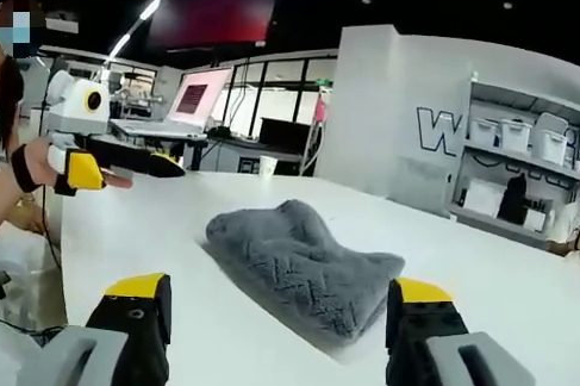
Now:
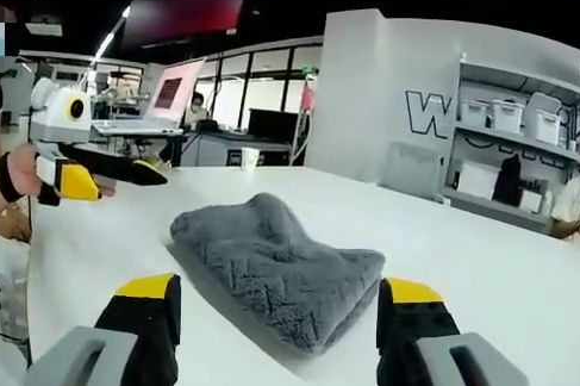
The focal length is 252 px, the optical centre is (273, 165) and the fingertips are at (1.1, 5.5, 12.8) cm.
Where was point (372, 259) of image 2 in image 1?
[393, 261]
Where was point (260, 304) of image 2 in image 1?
[303, 297]
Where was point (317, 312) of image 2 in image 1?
[355, 303]
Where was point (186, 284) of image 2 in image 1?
[223, 280]
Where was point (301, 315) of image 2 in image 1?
[342, 305]
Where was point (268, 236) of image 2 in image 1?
[302, 238]
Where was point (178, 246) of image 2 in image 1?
[214, 245]
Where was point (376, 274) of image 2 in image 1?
[397, 275]
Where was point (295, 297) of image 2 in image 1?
[335, 290]
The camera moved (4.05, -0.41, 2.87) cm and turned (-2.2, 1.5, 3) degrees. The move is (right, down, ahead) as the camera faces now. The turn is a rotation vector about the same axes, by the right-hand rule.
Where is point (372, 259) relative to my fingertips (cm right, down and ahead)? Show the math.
Match in image 1: (393, 261)
Lens distortion: too large to triangulate
Depth ~ 26.4 cm
Right of the camera ~ 11.6 cm
Down from the camera ~ 11.0 cm
From the fingertips = (right, down, depth) - fingertips = (11.6, 11.0, 26.4) - (1.1, 5.5, 12.8) = (10.5, 5.5, 13.6) cm
If I closed now, would that point be between the fingertips? no
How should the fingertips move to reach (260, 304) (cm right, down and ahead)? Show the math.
Match in image 1: (303, 297)
Lens distortion: too large to triangulate
Depth ~ 19.3 cm
Right of the camera ~ -1.1 cm
Down from the camera ~ 11.9 cm
From the fingertips = (right, down, depth) - fingertips = (-1.1, 11.9, 19.3) - (1.1, 5.5, 12.8) = (-2.2, 6.4, 6.5) cm
If I closed now, would that point be between the fingertips? no
